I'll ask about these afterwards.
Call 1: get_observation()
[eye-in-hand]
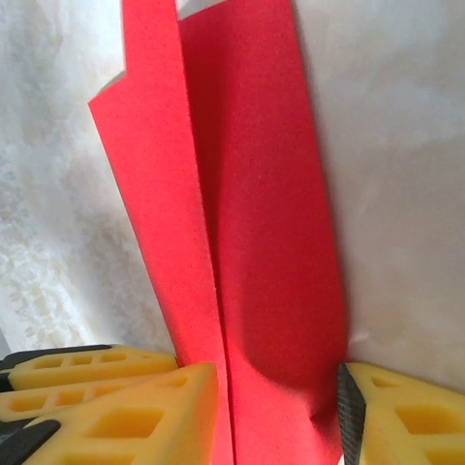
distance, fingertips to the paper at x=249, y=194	1.8 inches.
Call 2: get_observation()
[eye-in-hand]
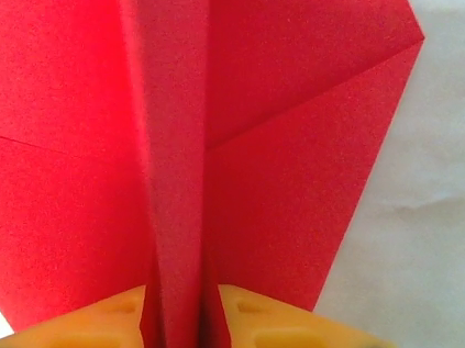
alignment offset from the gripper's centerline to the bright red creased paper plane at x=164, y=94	0.2 inches to the left and 1.7 inches up.
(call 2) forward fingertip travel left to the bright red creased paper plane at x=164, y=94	0.5 inches.
